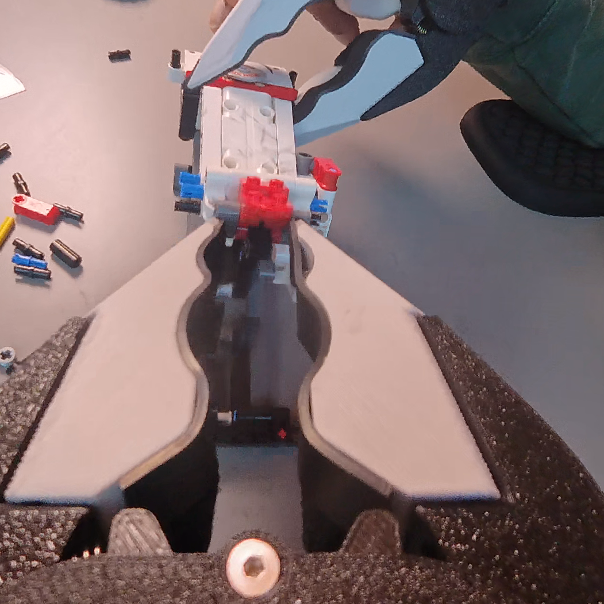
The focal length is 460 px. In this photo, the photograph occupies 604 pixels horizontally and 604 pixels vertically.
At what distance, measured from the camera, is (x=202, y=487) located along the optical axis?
7.8 centimetres

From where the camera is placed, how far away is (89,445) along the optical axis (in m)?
0.069

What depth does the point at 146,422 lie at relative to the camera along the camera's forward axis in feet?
0.239

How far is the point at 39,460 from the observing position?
6.6 cm

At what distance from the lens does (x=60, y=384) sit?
0.078 metres

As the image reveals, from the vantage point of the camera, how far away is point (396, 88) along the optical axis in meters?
0.228

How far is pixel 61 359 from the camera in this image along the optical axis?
83mm

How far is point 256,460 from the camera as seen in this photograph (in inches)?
8.22

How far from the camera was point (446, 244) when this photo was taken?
0.323 meters

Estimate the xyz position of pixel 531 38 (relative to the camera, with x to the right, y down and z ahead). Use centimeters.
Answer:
(15.3, -17.9, 31.7)
